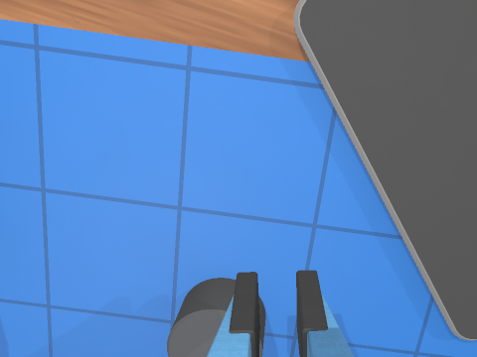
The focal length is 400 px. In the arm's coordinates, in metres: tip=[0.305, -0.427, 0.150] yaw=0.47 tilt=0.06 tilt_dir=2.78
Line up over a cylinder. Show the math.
Cylinder: pixel (205, 318)
Spot straight below the gripper: (281, 221)
Offset right in the picture ≈ -0.027 m
Offset up in the picture ≈ -0.028 m
Picture right, in the arm's axes = (cos(yaw), sin(yaw)) = (cos(0.47), sin(0.47)) = (0.892, 0.453)
Picture up, in the arm's axes = (-sin(yaw), cos(yaw)) = (-0.453, 0.892)
Move = offset right × picture right + offset up × picture up = -0.027 × (0.892, 0.453) + (-0.028) × (-0.453, 0.892) = (-0.011, -0.037) m
Goal = tip + move = (0.305, -0.427) + (-0.011, -0.037) = (0.294, -0.464) m
Length of the move = √((-0.011)² + (-0.037)²) = 0.039 m
Already lined up (within 0.02 m)? 0.039 ≥ 0.02, so no
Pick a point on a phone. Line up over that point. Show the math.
Phone: pixel (467, 147)
Spot straight below the gripper: (281, 221)
Offset right in the picture ≈ 0.066 m
Offset up in the picture ≈ 0.031 m
Picture right, in the arm's axes = (cos(yaw), sin(yaw)) = (cos(0.47), sin(0.47)) = (0.892, 0.453)
Picture up, in the arm's axes = (-sin(yaw), cos(yaw)) = (-0.453, 0.892)
Move = offset right × picture right + offset up × picture up = 0.066 × (0.892, 0.453) + 0.031 × (-0.453, 0.892) = (0.045, 0.058) m
Goal = tip + move = (0.305, -0.427) + (0.045, 0.058) = (0.350, -0.369) m
Length of the move = √(0.045² + 0.058²) = 0.073 m
Already lined up (within 0.02 m)? 0.073 ≥ 0.02, so no
